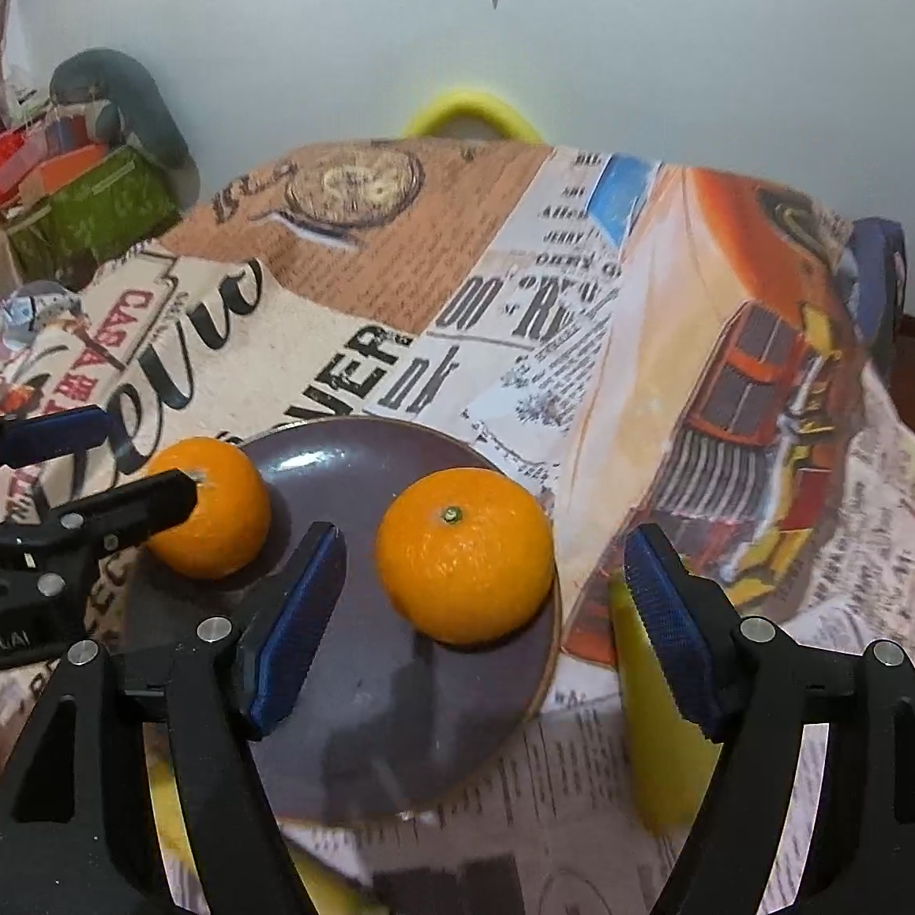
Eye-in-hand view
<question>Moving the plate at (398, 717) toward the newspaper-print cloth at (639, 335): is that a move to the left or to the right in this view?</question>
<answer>Right.</answer>
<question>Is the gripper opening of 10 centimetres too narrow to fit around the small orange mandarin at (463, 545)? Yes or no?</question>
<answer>No.</answer>
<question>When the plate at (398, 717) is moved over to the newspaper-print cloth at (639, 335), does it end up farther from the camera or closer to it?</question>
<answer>Farther.</answer>
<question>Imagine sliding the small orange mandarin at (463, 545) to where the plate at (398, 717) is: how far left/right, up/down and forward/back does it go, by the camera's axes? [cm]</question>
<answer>Left: 2.6 centimetres, then down: 7.3 centimetres, then forward: 0.3 centimetres.</answer>
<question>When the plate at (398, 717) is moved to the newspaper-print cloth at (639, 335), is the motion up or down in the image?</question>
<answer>Up.</answer>
